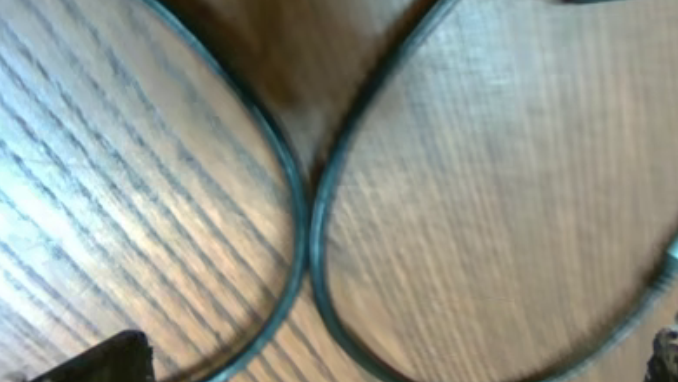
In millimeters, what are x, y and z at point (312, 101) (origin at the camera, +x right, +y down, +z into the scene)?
(-6, -22, 137)

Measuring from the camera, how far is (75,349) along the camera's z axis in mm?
163

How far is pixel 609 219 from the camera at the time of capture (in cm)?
17.7

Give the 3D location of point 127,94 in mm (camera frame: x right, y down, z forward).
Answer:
(-46, -21, 129)

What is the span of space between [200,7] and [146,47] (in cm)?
1.4

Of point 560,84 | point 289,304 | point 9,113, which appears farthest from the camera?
point 289,304

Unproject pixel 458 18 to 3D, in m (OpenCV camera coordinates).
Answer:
(0.029, -0.042, 0.132)

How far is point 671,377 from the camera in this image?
8.2 centimetres

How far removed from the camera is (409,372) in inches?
7.69

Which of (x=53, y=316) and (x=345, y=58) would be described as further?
(x=53, y=316)

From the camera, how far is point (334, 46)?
0.131 m

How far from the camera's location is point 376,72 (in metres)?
0.136

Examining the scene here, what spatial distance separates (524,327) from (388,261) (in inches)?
2.53

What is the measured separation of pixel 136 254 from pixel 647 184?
0.153m

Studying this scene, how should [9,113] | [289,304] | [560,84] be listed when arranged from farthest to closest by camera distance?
[289,304]
[560,84]
[9,113]

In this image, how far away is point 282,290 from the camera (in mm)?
165

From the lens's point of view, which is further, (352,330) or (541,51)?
(352,330)

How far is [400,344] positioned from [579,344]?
7.4cm

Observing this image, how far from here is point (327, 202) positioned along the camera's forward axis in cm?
15.2

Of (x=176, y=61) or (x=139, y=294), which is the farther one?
(x=139, y=294)

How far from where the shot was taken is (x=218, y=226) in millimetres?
151

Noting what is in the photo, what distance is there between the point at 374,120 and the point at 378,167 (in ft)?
0.045

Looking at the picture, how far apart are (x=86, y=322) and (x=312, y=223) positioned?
65 mm
